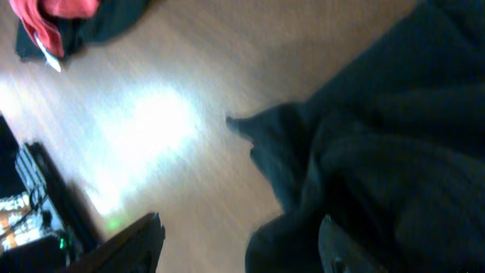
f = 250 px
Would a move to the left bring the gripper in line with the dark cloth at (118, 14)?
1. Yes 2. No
1
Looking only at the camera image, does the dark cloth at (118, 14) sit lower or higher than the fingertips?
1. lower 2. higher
2
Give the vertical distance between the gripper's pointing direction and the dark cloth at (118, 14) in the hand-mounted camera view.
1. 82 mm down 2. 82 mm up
2
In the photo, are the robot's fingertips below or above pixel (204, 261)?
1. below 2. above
2
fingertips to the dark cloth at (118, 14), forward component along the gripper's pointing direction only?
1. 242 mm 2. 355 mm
1
